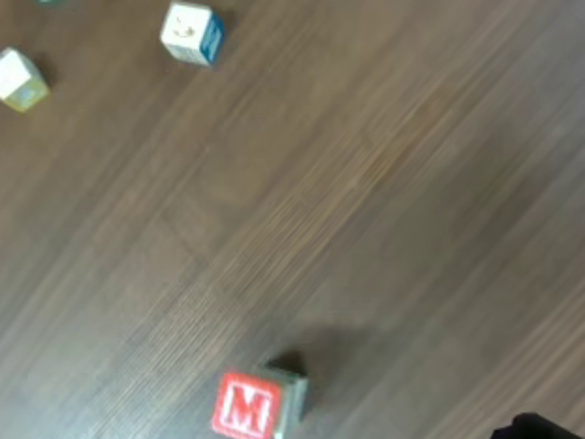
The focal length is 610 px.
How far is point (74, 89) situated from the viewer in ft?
1.517

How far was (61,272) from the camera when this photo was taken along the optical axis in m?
0.436

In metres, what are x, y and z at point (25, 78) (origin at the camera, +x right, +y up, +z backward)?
(-0.201, 0.106, -0.438)

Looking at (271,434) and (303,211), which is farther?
(303,211)

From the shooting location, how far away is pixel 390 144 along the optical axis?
411 millimetres

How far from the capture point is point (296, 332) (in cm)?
39.8

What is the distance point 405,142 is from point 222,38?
153 millimetres

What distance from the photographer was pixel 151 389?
407mm

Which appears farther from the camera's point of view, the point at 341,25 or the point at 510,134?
the point at 341,25

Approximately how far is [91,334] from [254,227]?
14.1cm

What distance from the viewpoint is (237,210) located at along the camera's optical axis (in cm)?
42.1

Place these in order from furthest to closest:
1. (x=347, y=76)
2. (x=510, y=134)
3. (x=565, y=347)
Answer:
(x=347, y=76), (x=510, y=134), (x=565, y=347)

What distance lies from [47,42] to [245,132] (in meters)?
0.189

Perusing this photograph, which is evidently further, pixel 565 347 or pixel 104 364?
pixel 104 364

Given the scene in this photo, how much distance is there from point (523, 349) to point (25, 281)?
0.343 metres

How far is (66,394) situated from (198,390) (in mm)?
100

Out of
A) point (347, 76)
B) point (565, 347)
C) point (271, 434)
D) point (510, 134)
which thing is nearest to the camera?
point (271, 434)

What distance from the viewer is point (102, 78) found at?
460 millimetres

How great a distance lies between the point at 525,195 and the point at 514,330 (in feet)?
0.268

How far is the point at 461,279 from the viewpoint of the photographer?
1.270 ft

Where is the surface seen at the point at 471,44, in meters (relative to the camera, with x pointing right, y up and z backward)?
(0.113, 0.113, -0.414)

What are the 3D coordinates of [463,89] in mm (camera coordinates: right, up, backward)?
(107, 83, -409)

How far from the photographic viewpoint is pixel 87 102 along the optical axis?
18.04 inches
